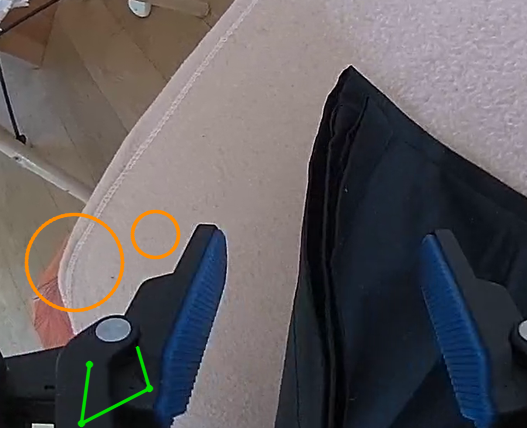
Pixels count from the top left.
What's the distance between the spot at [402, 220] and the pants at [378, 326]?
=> ~4.0 centimeters
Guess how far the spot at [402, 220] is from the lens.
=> ~16.8 centimeters
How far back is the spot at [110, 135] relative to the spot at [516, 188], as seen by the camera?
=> ~75.8 centimeters
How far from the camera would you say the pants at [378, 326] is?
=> ~16.7 centimeters
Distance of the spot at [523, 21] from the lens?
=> ~15.2 centimeters
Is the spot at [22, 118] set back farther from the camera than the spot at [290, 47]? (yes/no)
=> yes
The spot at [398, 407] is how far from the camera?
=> ~15.8 centimeters
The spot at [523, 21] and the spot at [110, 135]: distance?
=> ~86.2 centimeters
